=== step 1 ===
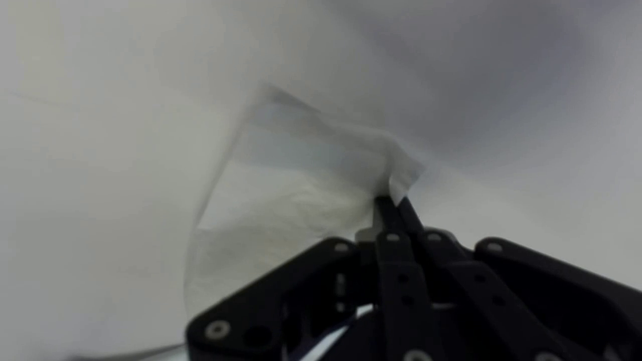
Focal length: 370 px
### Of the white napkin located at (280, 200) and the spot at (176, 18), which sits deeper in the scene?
white napkin located at (280, 200)

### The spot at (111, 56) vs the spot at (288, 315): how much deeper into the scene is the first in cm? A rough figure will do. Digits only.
3

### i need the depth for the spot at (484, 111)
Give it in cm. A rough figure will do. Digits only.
16

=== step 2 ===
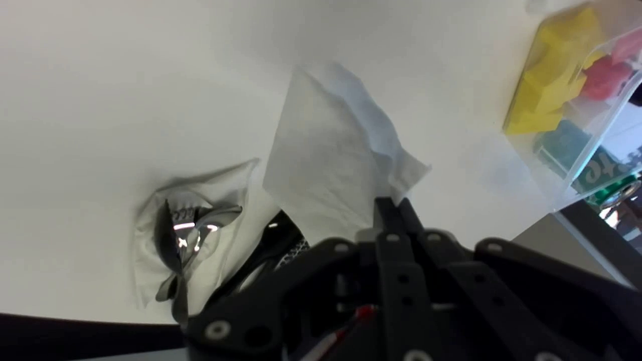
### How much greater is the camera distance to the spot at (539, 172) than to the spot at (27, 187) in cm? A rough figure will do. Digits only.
18

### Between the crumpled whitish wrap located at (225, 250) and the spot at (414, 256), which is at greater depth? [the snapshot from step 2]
crumpled whitish wrap located at (225, 250)

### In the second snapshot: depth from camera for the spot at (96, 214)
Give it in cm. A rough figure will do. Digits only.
30

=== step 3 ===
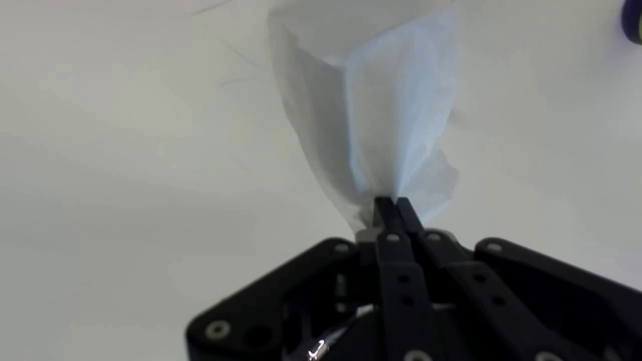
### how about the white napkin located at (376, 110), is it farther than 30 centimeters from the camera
No

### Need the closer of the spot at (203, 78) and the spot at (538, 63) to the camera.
spot at (203, 78)

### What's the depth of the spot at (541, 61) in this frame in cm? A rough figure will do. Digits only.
25

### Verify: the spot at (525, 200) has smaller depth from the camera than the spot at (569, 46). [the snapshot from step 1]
No

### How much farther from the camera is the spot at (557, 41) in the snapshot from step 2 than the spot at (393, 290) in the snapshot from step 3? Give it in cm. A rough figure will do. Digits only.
26

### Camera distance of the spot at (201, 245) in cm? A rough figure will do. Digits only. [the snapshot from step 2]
36

